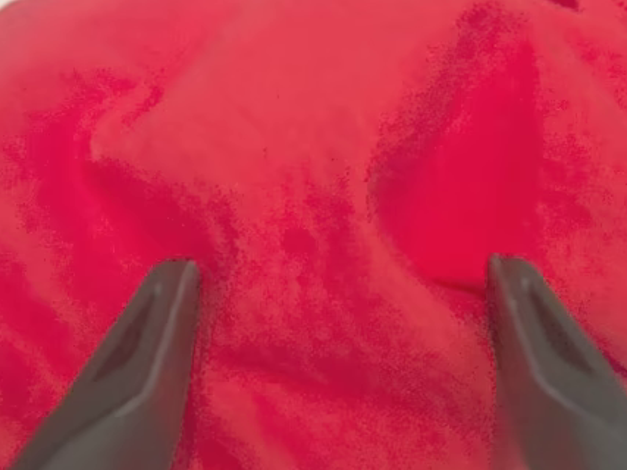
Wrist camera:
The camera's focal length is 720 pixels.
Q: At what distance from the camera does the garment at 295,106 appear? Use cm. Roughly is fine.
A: About 10 centimeters.
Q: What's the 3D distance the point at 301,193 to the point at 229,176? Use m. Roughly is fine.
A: About 0.01 meters.
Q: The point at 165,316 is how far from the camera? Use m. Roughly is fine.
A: About 0.09 meters.
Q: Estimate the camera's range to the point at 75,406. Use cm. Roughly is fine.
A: About 8 centimeters.
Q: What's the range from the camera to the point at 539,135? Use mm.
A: About 103 millimeters.
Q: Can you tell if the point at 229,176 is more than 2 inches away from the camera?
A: Yes.
